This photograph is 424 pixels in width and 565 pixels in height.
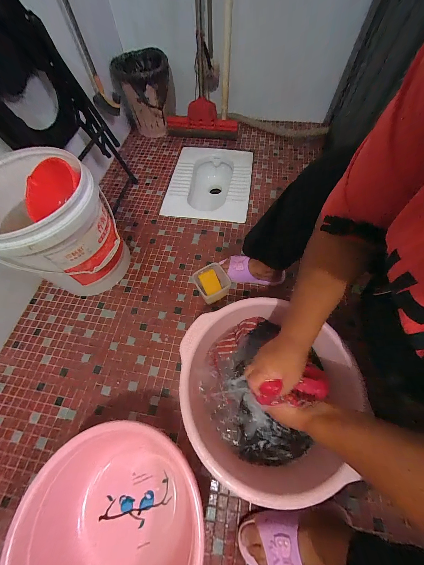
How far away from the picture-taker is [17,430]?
57.5 centimetres

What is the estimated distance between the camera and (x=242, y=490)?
1.178 ft

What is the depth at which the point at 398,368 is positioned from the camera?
577 millimetres

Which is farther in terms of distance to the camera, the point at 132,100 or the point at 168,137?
the point at 168,137

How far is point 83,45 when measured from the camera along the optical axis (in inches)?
27.81

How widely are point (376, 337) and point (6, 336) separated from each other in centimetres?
117.0

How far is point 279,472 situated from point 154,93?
134.8 cm

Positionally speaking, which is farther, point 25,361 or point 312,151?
point 312,151

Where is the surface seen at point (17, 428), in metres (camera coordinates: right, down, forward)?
(-0.534, 0.399, 0.576)

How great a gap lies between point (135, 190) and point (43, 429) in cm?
92.3

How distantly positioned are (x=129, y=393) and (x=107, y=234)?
1.542ft

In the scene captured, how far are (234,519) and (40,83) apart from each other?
1294mm

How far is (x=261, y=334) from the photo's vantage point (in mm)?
565

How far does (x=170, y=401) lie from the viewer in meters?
0.601

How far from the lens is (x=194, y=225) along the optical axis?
2.907 ft

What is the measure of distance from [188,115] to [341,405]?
4.375 ft

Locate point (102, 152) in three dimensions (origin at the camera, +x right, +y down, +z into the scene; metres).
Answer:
(-0.443, -0.527, 0.851)

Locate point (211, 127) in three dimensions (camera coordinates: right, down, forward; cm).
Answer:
(-0.4, -78.4, 106.4)

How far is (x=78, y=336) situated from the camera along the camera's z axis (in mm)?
690

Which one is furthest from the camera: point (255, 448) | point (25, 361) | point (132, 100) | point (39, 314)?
point (132, 100)

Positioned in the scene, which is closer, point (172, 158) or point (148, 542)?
point (148, 542)

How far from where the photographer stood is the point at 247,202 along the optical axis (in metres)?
0.945

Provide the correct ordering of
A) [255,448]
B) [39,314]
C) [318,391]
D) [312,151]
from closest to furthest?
[318,391], [255,448], [39,314], [312,151]
